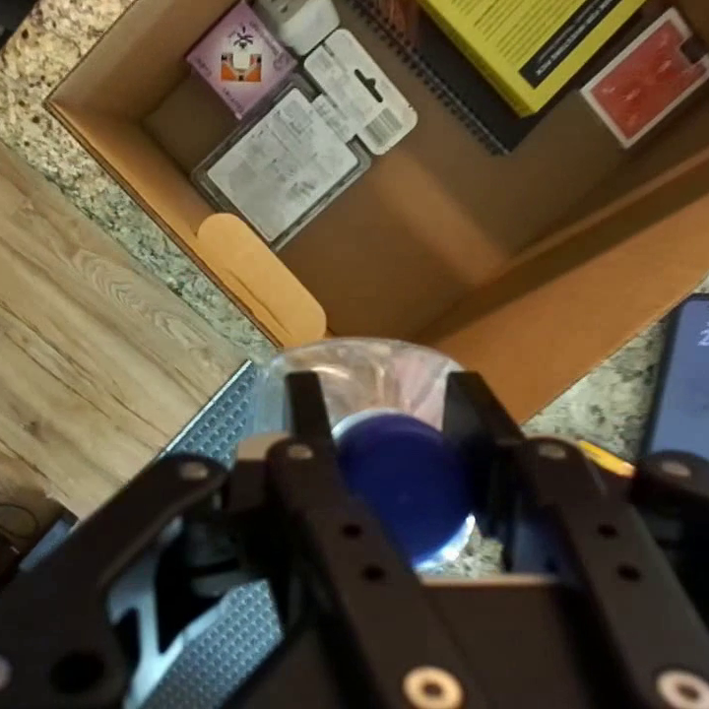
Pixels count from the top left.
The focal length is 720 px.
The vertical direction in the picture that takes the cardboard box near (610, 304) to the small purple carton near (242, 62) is up.
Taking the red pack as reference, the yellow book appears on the left side in the photo.
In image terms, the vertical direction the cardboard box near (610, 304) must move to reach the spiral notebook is up.
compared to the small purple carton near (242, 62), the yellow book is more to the right in this shot.
